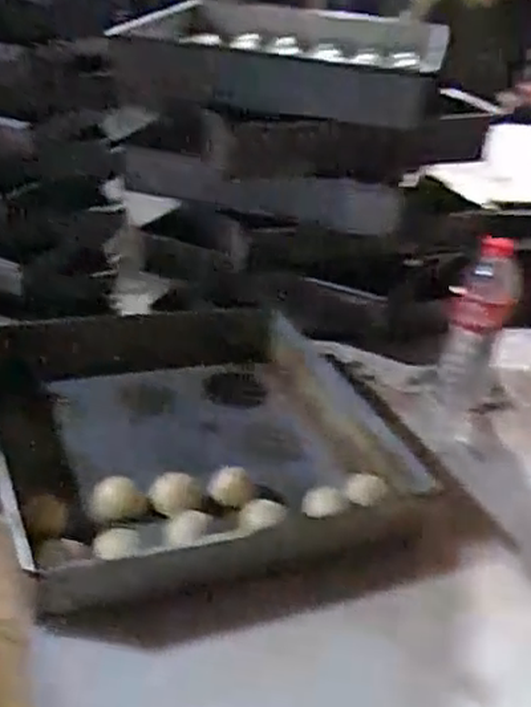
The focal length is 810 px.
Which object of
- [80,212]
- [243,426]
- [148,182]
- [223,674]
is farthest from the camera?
[80,212]

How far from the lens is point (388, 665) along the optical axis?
0.705 meters

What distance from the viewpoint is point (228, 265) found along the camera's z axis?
1.229 meters

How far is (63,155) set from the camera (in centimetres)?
141.4

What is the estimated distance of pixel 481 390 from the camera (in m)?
1.115

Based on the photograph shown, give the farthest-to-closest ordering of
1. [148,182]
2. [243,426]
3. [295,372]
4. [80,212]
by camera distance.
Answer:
[80,212] → [148,182] → [295,372] → [243,426]

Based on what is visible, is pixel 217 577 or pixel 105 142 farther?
pixel 105 142

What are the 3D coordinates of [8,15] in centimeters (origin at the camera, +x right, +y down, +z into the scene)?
(-40.7, -53.5, 129.2)

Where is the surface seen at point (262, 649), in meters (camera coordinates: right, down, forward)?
(-0.003, 0.260, 0.696)

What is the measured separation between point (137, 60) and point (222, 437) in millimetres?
547

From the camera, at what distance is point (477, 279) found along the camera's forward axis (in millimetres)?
1051

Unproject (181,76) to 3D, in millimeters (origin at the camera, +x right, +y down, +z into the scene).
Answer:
(-112, -364, 1078)

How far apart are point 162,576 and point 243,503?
0.156 m

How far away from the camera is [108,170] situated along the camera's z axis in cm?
136.3

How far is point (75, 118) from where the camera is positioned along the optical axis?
4.407 feet

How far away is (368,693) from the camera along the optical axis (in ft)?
2.215

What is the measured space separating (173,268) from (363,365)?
1.198 ft

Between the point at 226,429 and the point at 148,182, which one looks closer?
the point at 226,429

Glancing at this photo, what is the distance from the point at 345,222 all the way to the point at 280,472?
0.369 meters

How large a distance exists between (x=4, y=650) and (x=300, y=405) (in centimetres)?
47.5

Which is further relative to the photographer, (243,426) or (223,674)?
(243,426)

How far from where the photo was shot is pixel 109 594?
2.255 feet

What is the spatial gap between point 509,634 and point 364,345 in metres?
0.546
